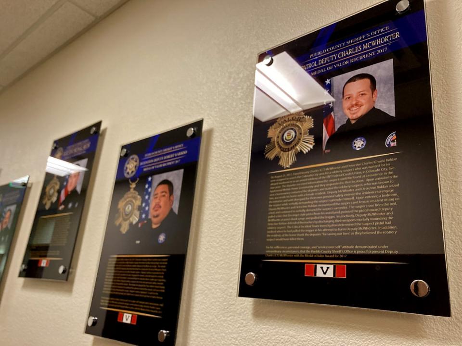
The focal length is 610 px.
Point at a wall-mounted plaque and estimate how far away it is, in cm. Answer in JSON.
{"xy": [61, 205], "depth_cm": 161.3}
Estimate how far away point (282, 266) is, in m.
1.028
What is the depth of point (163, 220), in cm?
127.1
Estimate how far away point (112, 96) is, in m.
1.645
